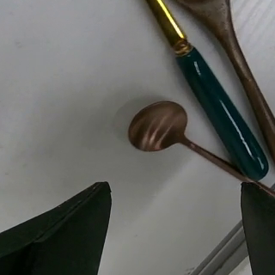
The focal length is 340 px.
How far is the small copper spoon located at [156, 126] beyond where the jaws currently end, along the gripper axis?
Around 2.5 centimeters to go.
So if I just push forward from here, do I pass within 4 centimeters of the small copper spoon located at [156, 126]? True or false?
true
